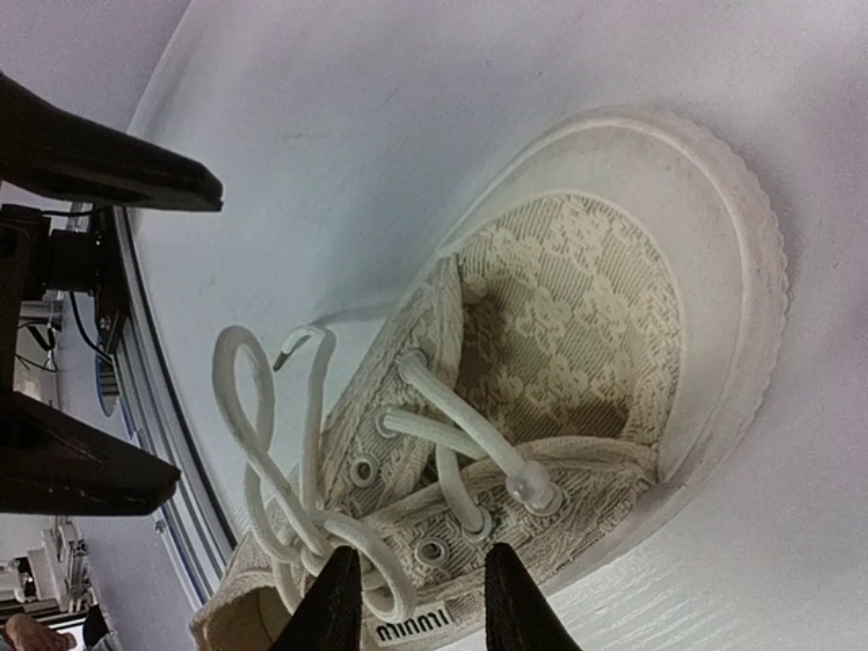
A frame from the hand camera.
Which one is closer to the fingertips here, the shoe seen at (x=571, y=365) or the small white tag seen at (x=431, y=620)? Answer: The small white tag
